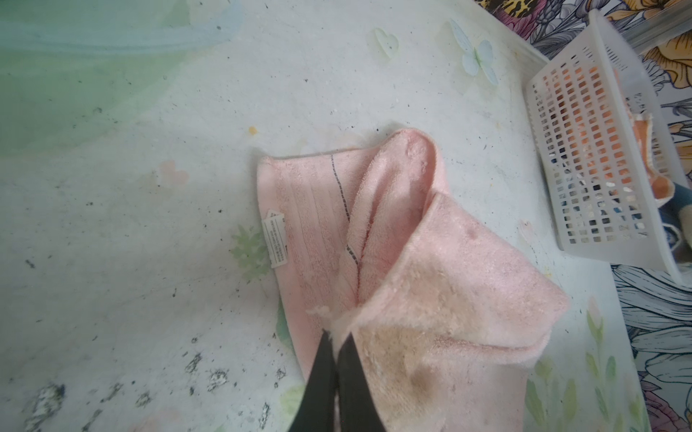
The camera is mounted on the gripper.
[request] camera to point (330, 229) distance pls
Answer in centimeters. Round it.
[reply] 19 cm
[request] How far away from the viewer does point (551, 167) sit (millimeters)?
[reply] 375 mm
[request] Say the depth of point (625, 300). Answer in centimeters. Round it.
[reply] 49 cm
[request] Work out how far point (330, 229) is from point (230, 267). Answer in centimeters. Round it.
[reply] 8 cm
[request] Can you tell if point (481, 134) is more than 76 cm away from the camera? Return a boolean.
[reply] false
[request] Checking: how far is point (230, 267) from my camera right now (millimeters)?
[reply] 155 mm
